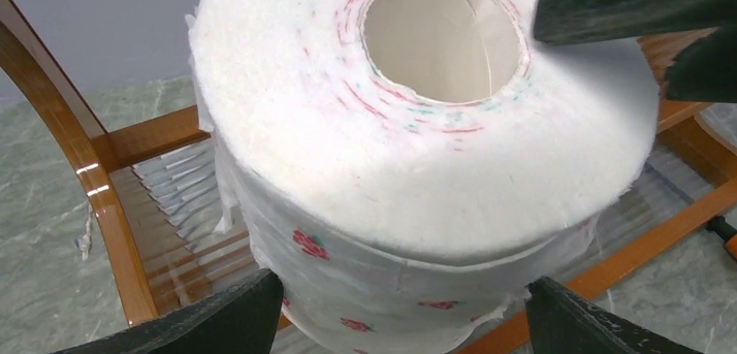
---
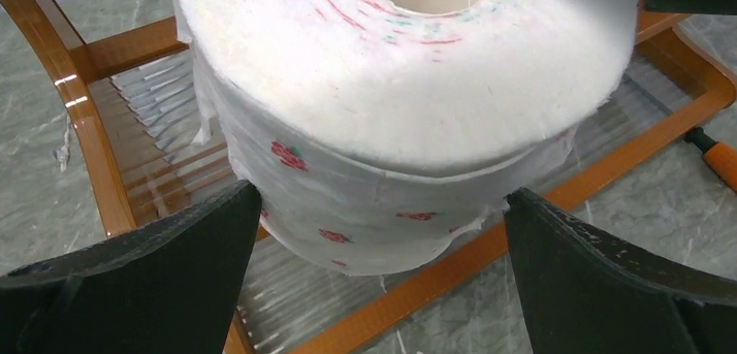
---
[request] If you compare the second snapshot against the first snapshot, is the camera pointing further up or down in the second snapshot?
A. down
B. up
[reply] A
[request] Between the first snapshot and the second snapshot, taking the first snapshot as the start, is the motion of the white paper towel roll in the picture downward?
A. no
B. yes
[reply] A
